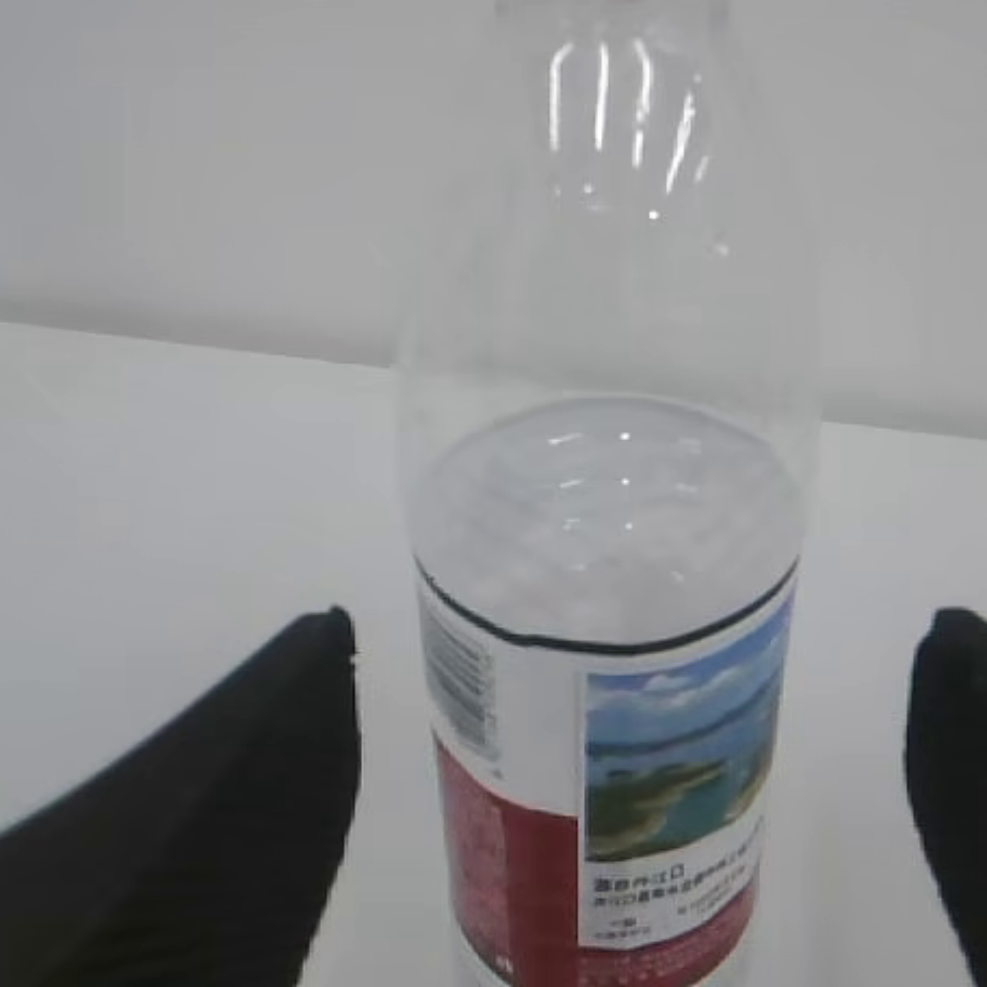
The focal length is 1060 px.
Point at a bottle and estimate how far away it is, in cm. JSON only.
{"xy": [604, 364], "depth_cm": 45.5}
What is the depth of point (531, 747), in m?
0.158
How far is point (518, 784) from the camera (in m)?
0.164
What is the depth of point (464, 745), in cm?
16.9
